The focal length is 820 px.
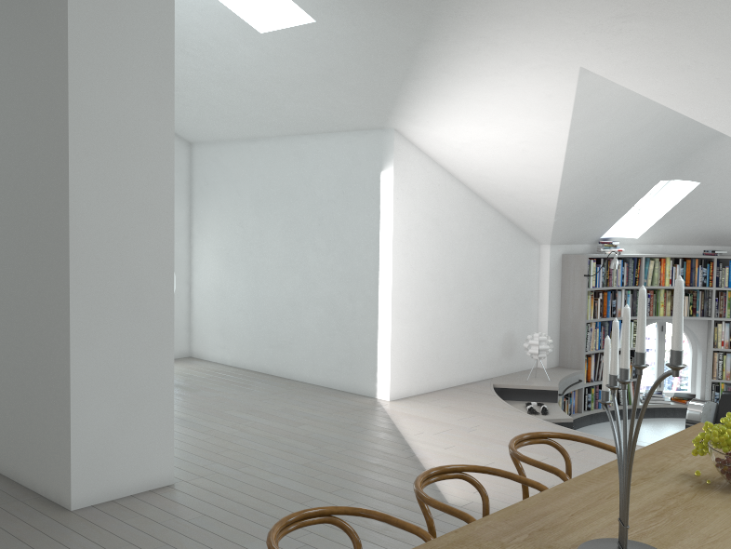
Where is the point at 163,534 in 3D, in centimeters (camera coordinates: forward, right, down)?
(465, -112, 144)

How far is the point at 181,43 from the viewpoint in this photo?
743cm

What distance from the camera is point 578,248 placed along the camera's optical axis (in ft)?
33.0

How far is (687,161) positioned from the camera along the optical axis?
8.74 m

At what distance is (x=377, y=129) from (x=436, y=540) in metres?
5.83

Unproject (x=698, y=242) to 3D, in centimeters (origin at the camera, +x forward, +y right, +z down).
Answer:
(1033, 424, -41)

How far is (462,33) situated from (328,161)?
2.88 metres

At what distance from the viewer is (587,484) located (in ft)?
10.1

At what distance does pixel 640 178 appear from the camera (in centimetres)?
865

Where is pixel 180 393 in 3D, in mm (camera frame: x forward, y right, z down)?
(8243, -1821, 1171)

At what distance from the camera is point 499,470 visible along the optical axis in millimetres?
3520

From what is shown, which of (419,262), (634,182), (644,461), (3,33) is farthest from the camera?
(634,182)

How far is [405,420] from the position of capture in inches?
285

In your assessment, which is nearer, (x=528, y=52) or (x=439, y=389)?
(x=528, y=52)

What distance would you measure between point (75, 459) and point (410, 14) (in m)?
3.66

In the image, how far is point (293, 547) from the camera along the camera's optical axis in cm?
447

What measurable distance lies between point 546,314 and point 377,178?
3030 millimetres

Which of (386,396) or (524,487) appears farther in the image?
(386,396)

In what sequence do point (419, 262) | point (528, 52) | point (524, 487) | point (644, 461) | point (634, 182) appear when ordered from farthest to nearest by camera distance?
point (634, 182) → point (419, 262) → point (528, 52) → point (524, 487) → point (644, 461)

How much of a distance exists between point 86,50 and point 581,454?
4.44 m

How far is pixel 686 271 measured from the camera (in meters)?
10.1

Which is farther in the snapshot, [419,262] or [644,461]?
[419,262]

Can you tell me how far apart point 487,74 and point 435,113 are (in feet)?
3.22
